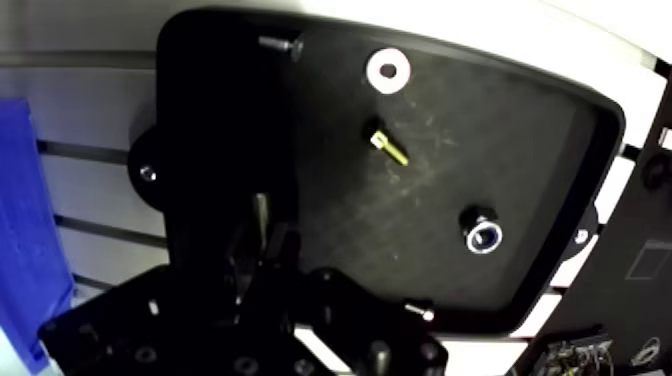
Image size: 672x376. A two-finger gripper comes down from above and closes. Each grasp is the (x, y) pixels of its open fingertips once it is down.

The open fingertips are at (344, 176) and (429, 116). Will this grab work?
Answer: Yes

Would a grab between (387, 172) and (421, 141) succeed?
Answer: Yes

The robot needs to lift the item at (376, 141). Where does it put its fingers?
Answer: [[349, 172], [417, 107]]

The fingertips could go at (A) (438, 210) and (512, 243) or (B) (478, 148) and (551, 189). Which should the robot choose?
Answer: A

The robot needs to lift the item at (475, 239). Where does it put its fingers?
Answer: [[442, 245], [514, 205]]

